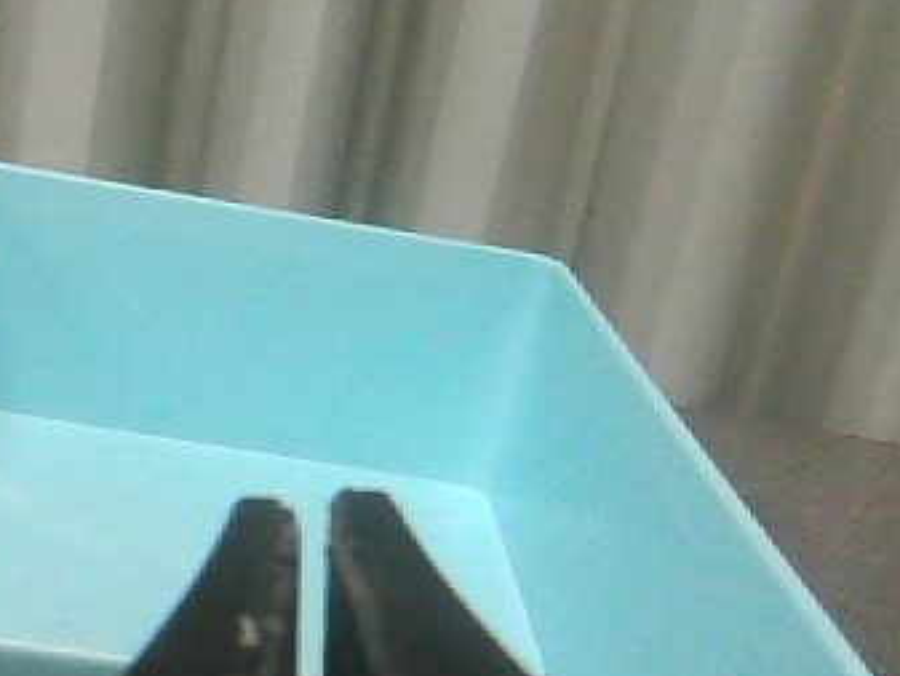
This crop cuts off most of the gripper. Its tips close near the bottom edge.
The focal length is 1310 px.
would 0.1 m of forward travel leave the gripper short of the blue box at (575,388)
Return a boolean.
Answer: true
Left/right offset of the blue box at (575,388) with respect to the end effector? Use a full sentence.
Answer: The lateral shift required before the jaws line up with the blue box at (575,388) is 0.092 m to the right.
